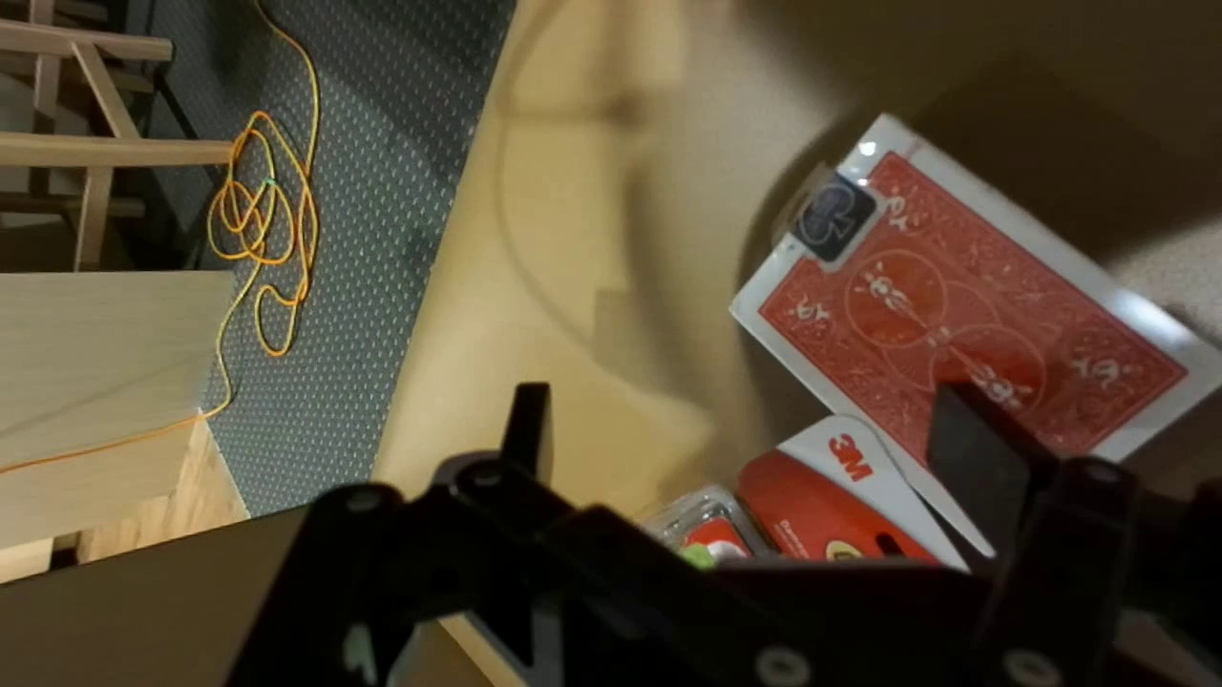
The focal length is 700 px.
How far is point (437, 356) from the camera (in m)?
0.37
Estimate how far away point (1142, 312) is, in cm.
14.9
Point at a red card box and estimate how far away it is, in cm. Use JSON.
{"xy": [955, 305], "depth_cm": 17.0}
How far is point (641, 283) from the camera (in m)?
0.27
